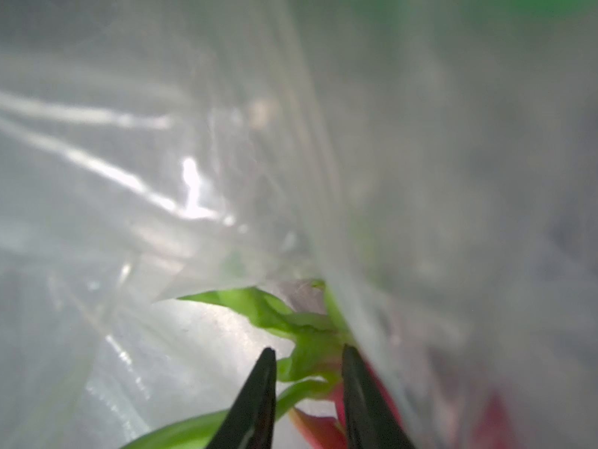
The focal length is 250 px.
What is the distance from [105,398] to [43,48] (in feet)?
0.813

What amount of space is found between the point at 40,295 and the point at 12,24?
0.183 metres

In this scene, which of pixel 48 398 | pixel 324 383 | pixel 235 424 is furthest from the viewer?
pixel 48 398

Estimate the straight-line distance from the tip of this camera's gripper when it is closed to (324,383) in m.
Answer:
0.034

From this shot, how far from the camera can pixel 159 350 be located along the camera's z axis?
0.201m

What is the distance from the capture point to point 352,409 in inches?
2.88

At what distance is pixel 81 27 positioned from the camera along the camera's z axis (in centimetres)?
18.1

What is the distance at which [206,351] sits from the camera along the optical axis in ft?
0.667

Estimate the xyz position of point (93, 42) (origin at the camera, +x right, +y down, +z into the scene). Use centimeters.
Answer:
(-15.0, -12.4, 18.2)

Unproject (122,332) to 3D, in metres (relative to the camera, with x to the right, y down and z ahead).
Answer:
(-0.137, 0.078, 0.199)

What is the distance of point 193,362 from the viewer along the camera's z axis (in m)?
0.203

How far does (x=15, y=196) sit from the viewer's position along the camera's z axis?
18.8 cm

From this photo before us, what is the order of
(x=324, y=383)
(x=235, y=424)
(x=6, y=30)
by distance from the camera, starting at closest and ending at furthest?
(x=235, y=424) < (x=324, y=383) < (x=6, y=30)

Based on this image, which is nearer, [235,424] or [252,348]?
[235,424]

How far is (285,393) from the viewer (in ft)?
0.360

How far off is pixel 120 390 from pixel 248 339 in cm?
10.6

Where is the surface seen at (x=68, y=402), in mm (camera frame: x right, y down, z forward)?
(-179, 128, 201)

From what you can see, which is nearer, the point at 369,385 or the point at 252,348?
the point at 369,385

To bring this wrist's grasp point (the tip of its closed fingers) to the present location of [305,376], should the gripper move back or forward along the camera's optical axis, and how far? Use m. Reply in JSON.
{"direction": "forward", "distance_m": 0.023}

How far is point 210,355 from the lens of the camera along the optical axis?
20.3cm

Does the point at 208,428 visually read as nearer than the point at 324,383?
Yes

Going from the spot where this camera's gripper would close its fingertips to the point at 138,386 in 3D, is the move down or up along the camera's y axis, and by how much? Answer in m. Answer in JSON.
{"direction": "down", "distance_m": 0.070}

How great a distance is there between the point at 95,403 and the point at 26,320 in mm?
79

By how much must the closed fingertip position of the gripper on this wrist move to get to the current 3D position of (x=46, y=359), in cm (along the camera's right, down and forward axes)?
(-19.5, 4.8, 10.1)

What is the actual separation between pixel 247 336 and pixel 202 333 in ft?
0.119

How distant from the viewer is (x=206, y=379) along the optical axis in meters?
0.204

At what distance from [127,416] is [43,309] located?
10.0cm
